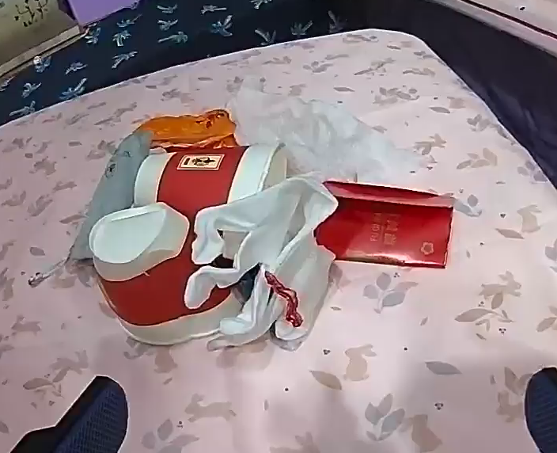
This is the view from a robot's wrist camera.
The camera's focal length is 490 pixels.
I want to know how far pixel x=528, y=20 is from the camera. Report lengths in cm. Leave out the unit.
50.1
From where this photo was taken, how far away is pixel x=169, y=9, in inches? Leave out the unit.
33.7
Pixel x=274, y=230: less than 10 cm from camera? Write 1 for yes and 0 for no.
0
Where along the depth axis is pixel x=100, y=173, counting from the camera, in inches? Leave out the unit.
17.3
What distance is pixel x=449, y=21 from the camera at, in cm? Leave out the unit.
76.6
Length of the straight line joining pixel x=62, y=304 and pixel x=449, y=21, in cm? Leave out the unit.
75.5
